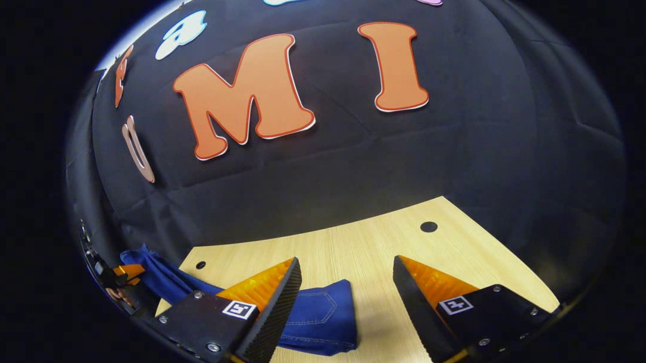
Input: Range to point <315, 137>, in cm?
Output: 47.5 centimetres
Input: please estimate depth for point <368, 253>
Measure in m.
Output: 0.493 metres
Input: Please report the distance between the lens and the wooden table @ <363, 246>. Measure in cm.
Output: 52.8 centimetres
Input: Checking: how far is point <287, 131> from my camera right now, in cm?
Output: 45.9 centimetres
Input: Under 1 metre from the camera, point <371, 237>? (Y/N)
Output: Y
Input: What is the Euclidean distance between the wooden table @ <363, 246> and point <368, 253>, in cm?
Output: 3.8 centimetres
